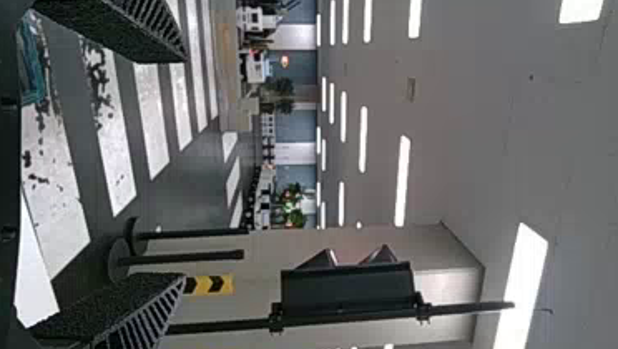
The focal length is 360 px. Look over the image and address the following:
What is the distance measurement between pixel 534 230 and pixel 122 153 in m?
2.847

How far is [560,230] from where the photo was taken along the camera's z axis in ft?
6.294

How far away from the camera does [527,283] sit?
2.204m

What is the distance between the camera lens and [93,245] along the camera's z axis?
2293 millimetres

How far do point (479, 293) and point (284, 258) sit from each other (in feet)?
5.127

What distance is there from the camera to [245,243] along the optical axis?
3.202m

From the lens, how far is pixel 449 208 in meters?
3.264

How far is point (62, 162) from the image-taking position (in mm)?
1995

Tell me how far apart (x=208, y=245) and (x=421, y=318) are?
2059 mm

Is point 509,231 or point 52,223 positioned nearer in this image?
point 52,223

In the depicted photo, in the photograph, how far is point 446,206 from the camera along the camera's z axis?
3.340 m

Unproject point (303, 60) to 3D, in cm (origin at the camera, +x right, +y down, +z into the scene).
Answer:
(-21.2, -442.5, 1390.9)

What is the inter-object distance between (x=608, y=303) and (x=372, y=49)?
502.6cm

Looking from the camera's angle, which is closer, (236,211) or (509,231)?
(509,231)

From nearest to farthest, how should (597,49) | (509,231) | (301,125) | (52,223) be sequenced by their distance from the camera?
(597,49) → (52,223) → (509,231) → (301,125)

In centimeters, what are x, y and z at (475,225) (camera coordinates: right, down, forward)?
(132.8, 40.3, 281.3)

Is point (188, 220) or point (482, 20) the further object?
point (188, 220)

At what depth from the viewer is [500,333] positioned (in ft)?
8.214

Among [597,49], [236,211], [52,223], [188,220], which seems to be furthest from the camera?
[236,211]

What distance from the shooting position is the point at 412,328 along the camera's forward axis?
9.318 ft

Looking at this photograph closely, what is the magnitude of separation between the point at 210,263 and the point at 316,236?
94.7 centimetres

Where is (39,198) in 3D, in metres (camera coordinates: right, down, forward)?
(-1.322, 0.118, 1.805)

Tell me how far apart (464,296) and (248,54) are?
7.618 metres
